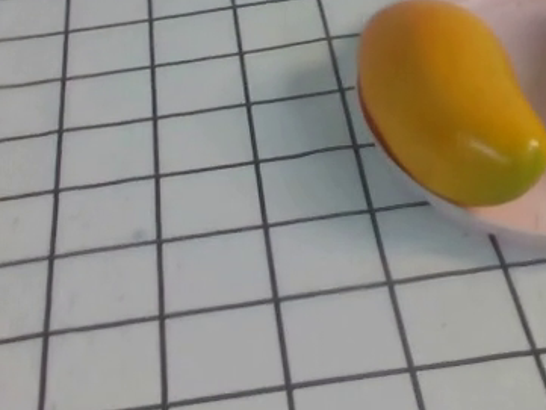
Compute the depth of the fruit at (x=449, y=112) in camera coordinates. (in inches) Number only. 14.6
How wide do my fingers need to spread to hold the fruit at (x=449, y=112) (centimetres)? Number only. 6.5
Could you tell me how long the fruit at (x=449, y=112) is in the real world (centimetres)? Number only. 10.1
